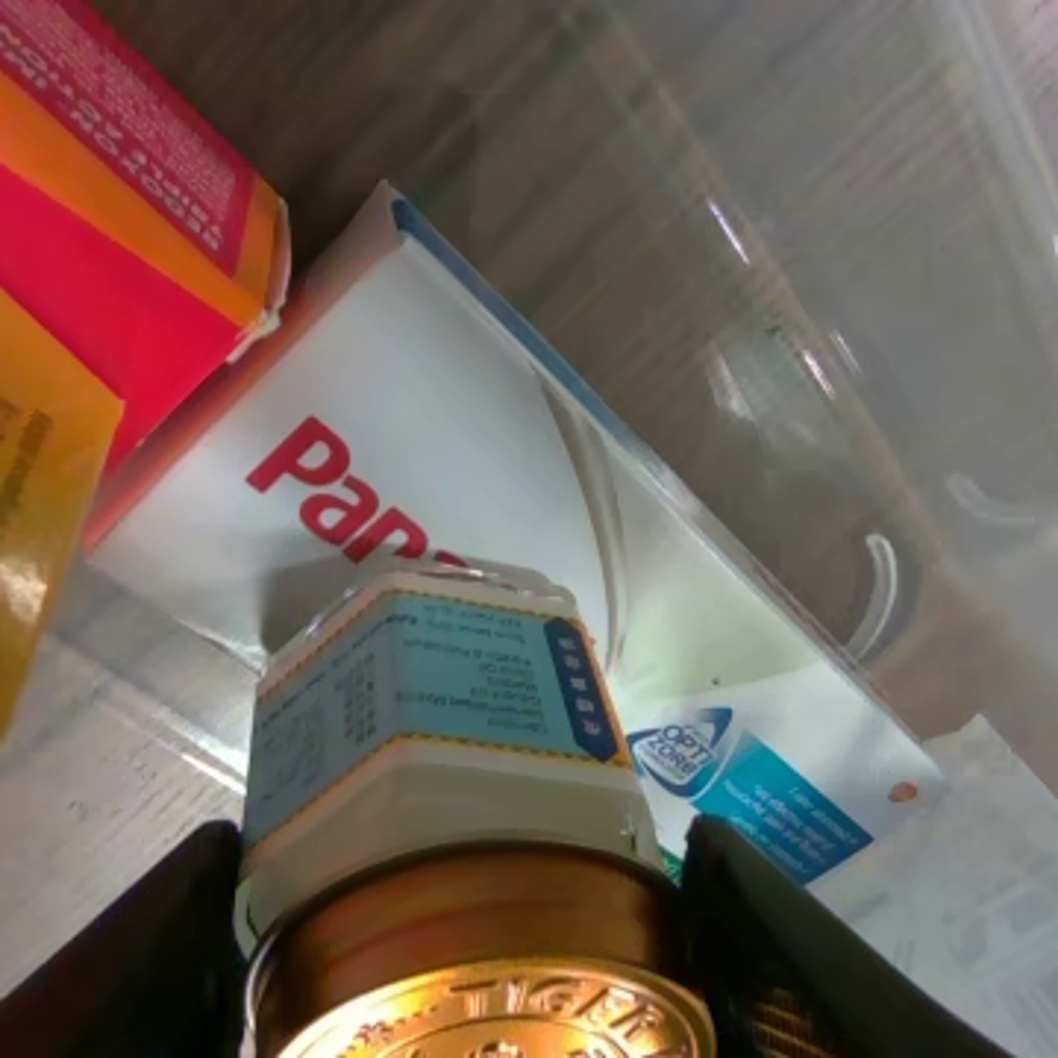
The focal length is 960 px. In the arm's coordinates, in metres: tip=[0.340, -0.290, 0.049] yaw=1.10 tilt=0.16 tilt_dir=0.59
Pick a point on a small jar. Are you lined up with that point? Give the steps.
Small jar: pixel (448, 721)
Where the gripper would land: (412, 555)
Offset right in the picture ~ -0.001 m
Offset up in the picture ~ 0.017 m (as if seen from straight overhead; perspective puts the point's pixel below the landing spot)
Picture right, in the arm's axes = (cos(yaw), sin(yaw)) = (cos(1.10), sin(1.10)) = (0.454, 0.891)
Picture up, in the arm's axes = (-sin(yaw), cos(yaw)) = (-0.891, 0.454)
Move = offset right * picture right + offset up * picture up = -0.001 * (0.454, 0.891) + 0.017 * (-0.891, 0.454) = (-0.016, 0.007) m
Target = tip + move = (0.340, -0.290) + (-0.016, 0.007) = (0.324, -0.283) m
Distance to move = sqrt((-0.016)**2 + 0.007**2) = 0.017 m
Lined up (within 0.02 m)? 0.017 < 0.02, so yes
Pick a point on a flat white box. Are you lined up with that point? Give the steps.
Flat white box: pixel (501, 442)
Where the gripper would land: (412, 555)
Offset right in the picture ~ 0.008 m
Offset up in the picture ~ 0.032 m
Picture right, in the arm's axes = (cos(yaw), sin(yaw)) = (cos(1.10), sin(1.10)) = (0.454, 0.891)
Picture up, in the arm's axes = (-sin(yaw), cos(yaw)) = (-0.891, 0.454)
Move = offset right * picture right + offset up * picture up = 0.008 * (0.454, 0.891) + 0.032 * (-0.891, 0.454) = (-0.025, 0.022) m
Target = tip + move = (0.340, -0.290) + (-0.025, 0.022) = (0.315, -0.268) m
Distance to move = sqrt((-0.025)**2 + 0.022**2) = 0.033 m
Lined up (within 0.02 m)? 0.033 >= 0.02, so no
